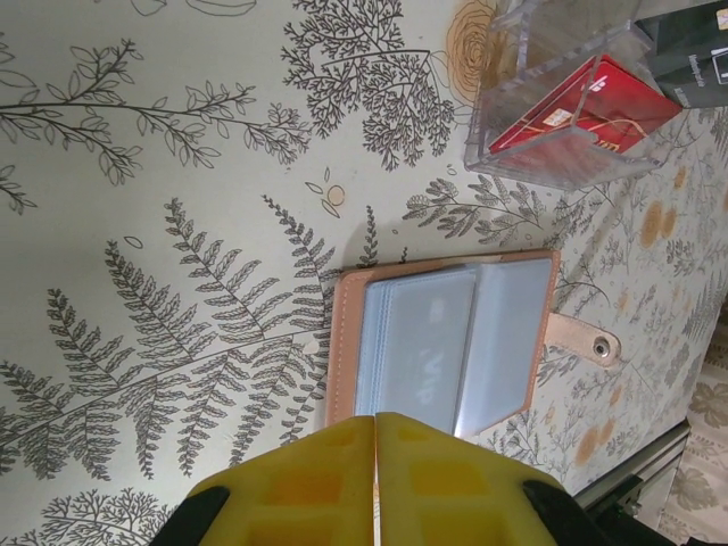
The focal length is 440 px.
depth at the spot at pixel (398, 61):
6 inches
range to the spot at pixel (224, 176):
5 inches
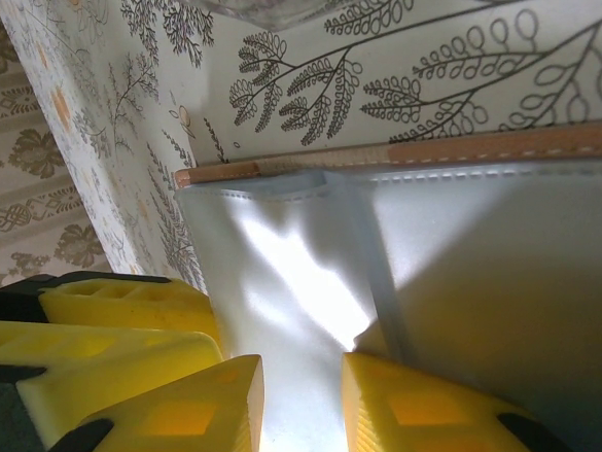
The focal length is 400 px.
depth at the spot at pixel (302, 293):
4 inches
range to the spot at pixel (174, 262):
9 inches
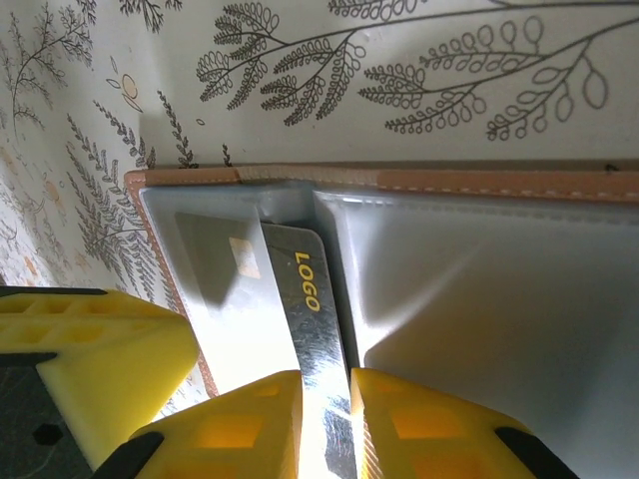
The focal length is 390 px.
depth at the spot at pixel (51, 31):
5 inches
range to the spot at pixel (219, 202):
4 inches
